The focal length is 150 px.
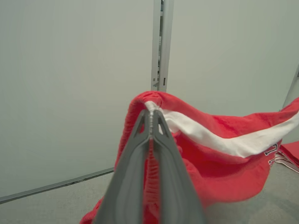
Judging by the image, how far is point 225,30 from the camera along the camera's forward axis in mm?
690

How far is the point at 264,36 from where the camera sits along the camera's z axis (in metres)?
0.744

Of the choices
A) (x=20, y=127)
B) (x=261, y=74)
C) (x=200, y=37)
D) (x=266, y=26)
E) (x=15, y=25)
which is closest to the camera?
(x=15, y=25)

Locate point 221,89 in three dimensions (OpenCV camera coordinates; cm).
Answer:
(39.1, -12.3, 83.2)

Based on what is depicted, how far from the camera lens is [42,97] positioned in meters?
0.512

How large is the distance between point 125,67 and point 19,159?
54.4 centimetres

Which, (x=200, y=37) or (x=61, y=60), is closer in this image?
(x=61, y=60)

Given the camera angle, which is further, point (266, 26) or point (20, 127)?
point (266, 26)

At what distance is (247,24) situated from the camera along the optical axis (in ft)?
2.272

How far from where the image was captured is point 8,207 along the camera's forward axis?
0.893ft

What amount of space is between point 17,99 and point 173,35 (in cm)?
61.7

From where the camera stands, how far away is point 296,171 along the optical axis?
1.240 feet

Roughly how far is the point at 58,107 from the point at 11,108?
5.75 inches

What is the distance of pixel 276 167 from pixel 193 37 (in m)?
0.545

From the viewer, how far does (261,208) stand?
0.286 m

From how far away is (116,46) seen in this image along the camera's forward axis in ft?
1.780

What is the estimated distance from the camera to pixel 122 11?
19.87 inches

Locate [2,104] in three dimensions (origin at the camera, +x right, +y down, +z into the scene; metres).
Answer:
(-0.482, -0.024, 0.472)

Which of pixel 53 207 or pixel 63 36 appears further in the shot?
pixel 63 36

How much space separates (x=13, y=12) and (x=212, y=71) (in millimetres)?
794

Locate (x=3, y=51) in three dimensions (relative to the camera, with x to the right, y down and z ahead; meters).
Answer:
(-0.434, -0.182, 0.420)

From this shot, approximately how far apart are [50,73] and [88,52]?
0.145m

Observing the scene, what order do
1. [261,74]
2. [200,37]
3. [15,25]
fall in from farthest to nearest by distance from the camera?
[261,74]
[200,37]
[15,25]
